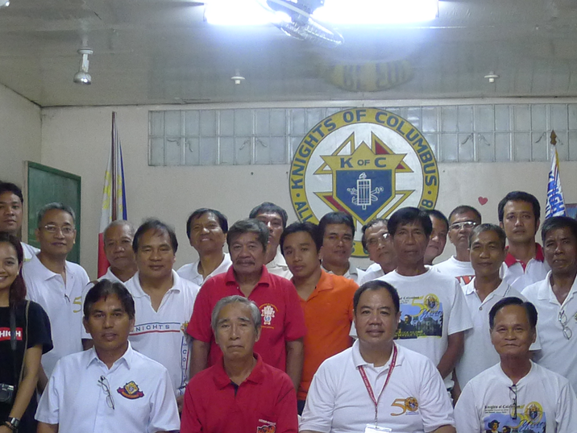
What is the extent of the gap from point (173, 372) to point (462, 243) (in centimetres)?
207

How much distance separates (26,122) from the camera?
8394mm

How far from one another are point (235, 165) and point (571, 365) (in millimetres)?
5107

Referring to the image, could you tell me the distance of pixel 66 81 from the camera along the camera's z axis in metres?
7.74

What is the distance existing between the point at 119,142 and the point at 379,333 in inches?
223

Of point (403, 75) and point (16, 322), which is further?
point (403, 75)

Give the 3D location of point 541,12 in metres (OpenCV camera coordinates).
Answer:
(1.57, -1.26, 5.64)

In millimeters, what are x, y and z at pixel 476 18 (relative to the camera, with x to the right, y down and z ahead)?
(1189, -1249, 5745)

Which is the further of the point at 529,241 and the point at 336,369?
the point at 529,241

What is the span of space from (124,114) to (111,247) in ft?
14.7

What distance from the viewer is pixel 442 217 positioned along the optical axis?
638 centimetres

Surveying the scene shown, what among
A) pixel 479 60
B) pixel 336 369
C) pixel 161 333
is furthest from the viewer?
pixel 479 60

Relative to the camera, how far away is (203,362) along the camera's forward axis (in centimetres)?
391

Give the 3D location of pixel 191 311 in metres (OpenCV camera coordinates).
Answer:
(-0.45, 0.44, 4.26)

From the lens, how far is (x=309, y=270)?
166 inches

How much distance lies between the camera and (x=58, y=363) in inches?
142

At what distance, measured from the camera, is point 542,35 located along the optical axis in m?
6.19

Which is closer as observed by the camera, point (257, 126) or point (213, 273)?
point (213, 273)

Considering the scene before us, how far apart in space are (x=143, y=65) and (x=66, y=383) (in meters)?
4.06

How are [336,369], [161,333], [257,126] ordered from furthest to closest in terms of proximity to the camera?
[257,126] > [161,333] > [336,369]

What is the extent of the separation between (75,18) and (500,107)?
13.9 ft

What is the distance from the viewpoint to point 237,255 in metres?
4.00

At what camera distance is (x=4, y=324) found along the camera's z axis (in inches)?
147
